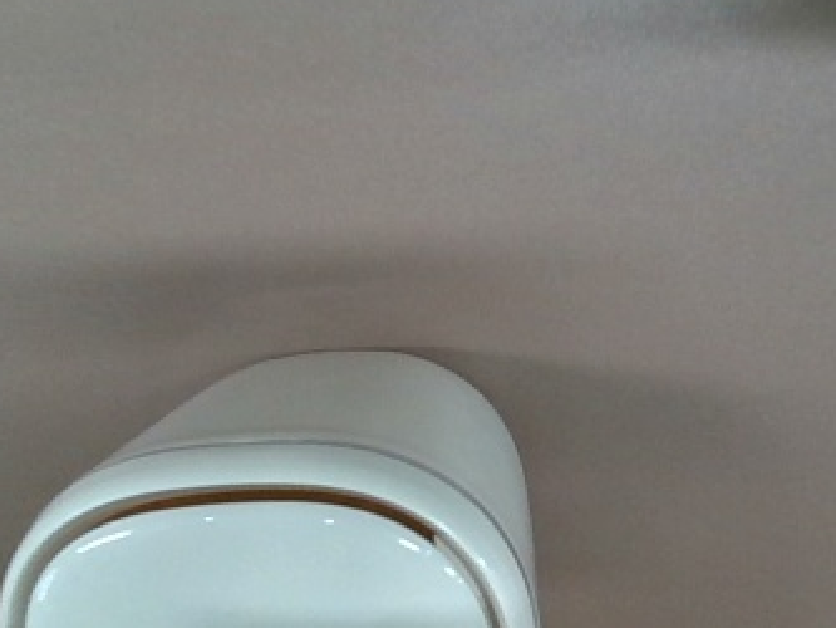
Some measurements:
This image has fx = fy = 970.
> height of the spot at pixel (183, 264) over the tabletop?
It's 0.000 meters up.
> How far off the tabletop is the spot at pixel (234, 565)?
Its height is 0.127 meters.
